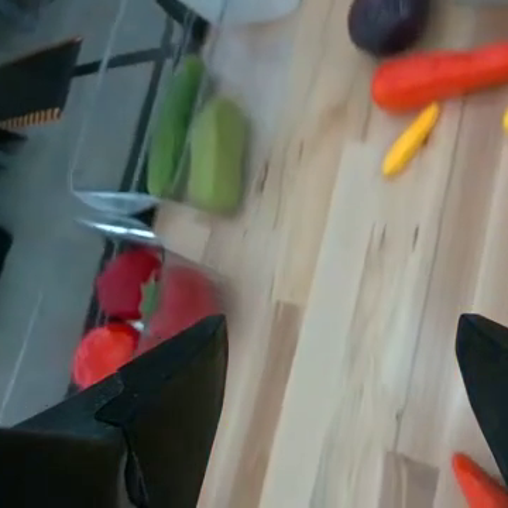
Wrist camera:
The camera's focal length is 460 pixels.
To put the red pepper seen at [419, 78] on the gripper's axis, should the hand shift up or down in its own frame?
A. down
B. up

B

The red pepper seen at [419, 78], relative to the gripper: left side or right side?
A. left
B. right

B

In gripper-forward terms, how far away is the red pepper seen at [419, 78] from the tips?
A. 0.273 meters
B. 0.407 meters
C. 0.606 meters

A

